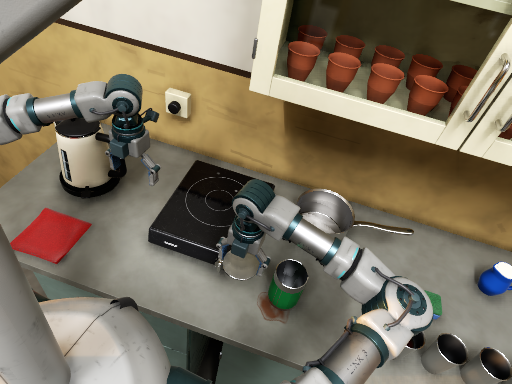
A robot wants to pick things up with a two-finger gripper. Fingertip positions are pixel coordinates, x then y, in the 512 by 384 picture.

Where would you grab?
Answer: [[427, 339], [451, 375]]

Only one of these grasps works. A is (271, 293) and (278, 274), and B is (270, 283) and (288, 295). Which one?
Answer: A

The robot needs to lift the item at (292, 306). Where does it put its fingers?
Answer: [[270, 280], [301, 297]]

